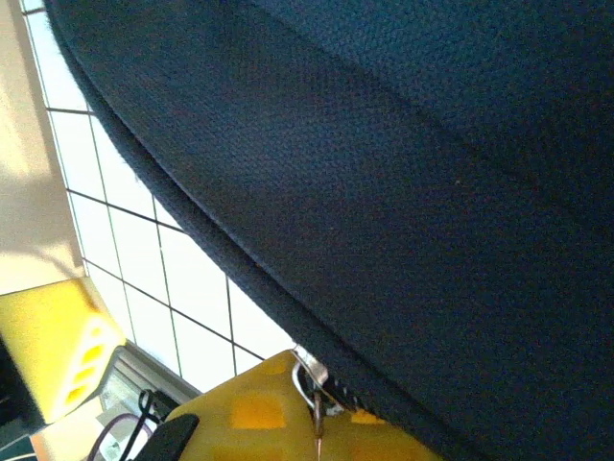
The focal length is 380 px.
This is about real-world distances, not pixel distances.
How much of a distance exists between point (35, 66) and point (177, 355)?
0.376 meters

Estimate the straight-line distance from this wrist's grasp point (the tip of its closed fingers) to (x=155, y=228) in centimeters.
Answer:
33.3

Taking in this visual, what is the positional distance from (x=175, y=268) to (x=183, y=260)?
22mm

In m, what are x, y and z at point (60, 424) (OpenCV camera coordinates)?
(-0.422, 0.325, 0.644)

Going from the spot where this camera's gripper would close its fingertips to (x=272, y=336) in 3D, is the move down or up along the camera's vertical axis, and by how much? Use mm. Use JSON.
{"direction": "down", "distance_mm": 51}

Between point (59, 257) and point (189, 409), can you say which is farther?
point (59, 257)

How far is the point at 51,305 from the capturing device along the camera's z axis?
138 mm

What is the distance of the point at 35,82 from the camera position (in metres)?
0.454

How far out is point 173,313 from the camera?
41.6 cm

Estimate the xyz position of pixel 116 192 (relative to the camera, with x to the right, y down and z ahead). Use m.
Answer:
(-0.208, -0.046, 0.413)

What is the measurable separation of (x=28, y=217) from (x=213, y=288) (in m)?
0.357

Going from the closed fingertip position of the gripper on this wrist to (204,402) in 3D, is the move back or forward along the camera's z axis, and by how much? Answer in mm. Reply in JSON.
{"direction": "back", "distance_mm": 25}

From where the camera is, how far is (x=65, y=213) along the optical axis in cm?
52.9

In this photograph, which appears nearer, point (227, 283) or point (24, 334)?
point (24, 334)

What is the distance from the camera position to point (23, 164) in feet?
1.660

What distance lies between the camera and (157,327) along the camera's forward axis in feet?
1.483

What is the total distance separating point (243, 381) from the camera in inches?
2.92

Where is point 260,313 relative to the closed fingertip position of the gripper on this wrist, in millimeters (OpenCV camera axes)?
(-41, 32, 227)

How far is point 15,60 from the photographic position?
0.455 metres

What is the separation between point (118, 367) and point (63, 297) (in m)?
0.522

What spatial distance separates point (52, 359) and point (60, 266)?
0.517m

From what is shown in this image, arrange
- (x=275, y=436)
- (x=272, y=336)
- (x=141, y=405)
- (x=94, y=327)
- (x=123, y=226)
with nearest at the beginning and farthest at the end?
(x=275, y=436), (x=94, y=327), (x=272, y=336), (x=123, y=226), (x=141, y=405)

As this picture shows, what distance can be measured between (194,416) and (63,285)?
3.95 inches

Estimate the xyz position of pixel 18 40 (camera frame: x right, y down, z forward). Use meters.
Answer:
(-0.339, -0.228, 0.443)

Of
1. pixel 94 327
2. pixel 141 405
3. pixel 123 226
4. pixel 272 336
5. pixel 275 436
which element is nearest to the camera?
pixel 275 436

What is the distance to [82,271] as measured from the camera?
58.8 centimetres

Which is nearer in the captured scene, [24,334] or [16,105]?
[24,334]
